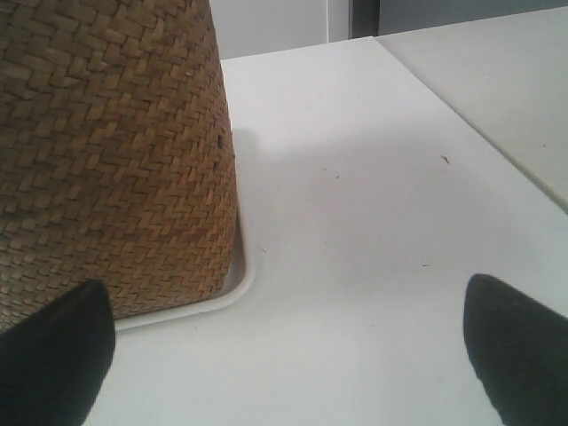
1. If you measured from the camera, would the surface at (464, 274) or the surface at (365, 67) be closer?
[A] the surface at (365, 67) [B] the surface at (464, 274)
B
2. Could you estimate how far the surface at (403, 283) is from the camera?
[A] 302 mm [B] 164 mm
A
3. Identify the one closer to the camera: the surface at (542, 54) or the surface at (319, 369).
[A] the surface at (319, 369) [B] the surface at (542, 54)
A
4. How far from the camera would you say the surface at (420, 274) is?
[A] 306 mm [B] 185 mm [C] 508 mm
A
5. For this image, determine the depth of the surface at (190, 185).
[A] 228 mm [B] 136 mm
A
